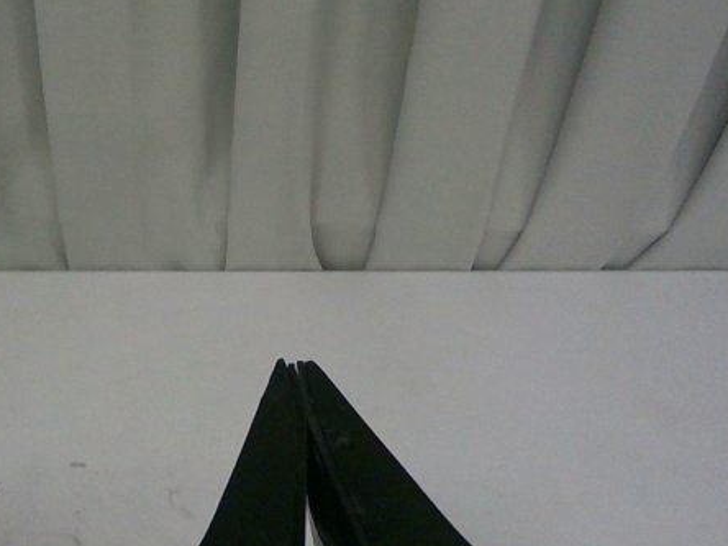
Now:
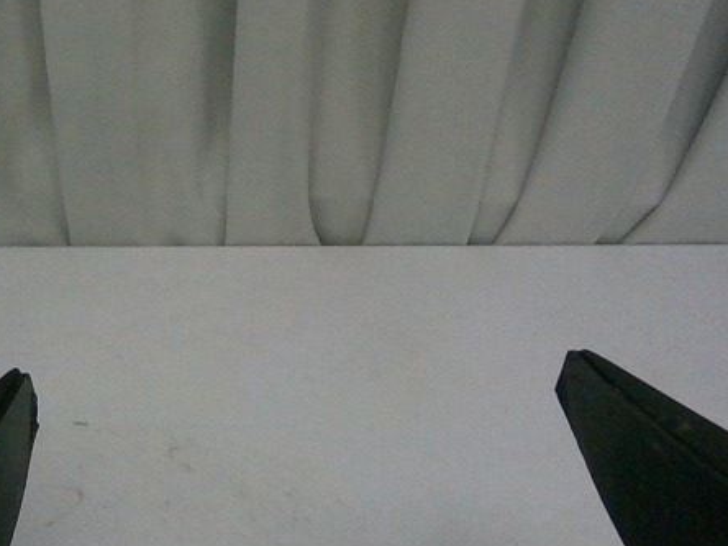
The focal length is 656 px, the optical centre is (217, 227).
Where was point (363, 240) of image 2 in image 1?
[365, 265]
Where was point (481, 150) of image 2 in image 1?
[487, 177]
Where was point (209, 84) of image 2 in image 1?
[209, 111]
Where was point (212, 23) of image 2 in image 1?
[212, 50]
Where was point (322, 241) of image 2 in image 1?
[324, 267]
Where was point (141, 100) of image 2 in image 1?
[140, 127]
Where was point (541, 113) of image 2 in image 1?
[549, 141]
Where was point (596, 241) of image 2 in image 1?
[601, 267]
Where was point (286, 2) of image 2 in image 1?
[288, 30]
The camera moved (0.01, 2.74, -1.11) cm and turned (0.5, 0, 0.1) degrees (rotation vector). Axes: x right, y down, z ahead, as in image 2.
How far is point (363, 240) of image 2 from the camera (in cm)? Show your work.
In image 1: (365, 265)
Lens distortion: small
Corrected for the turn = (365, 265) rotated by (-0.5, 0, -0.1) degrees = (365, 270)
Shift in y = 270 - 240 = 30 px
Pixels from centre = 270 - 227 = 43 px
Depth = (focal length · move down - pixels from centre · move ahead) / shift = (656 · 2.74 - 43 · (-1.11)) / 30 = (1797.44 - (-47.73)) / 30 = 1845.17 / 30 = 61.5 cm
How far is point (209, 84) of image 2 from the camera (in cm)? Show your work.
In image 1: (209, 111)
Lens distortion: small
Corrected for the turn = (209, 111) rotated by (-0.5, 0, -0.1) degrees = (209, 117)
Shift in y = 117 - 84 = 33 px
Pixels from centre = 117 - 227 = -110 px
Depth = (focal length · move down - pixels from centre · move ahead) / shift = (656 · 2.74 - (-110) · (-1.11)) / 33 = (1797.44 - 122.1) / 33 = 1675.34 / 33 = 50.8 cm
